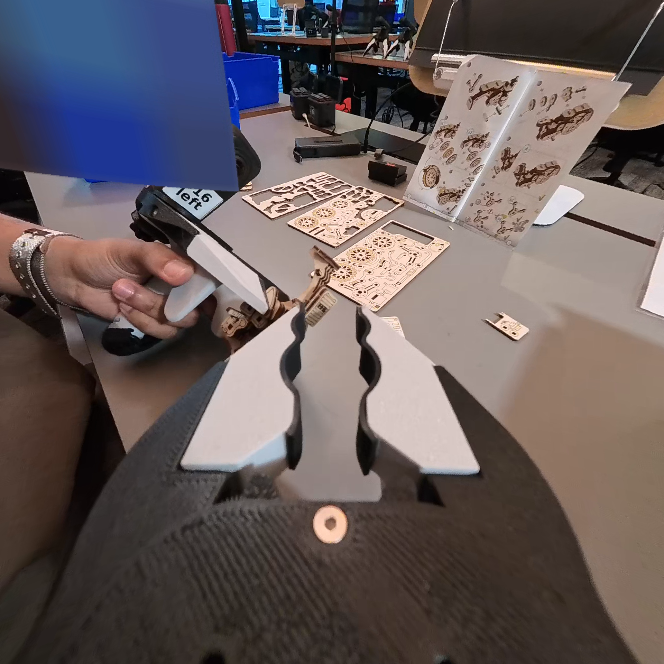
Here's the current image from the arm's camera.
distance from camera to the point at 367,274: 31.2 cm.
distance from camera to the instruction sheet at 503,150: 33.4 cm.
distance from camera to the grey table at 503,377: 22.7 cm.
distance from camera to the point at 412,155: 56.7 cm.
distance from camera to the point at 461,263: 32.9 cm.
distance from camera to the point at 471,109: 33.6 cm.
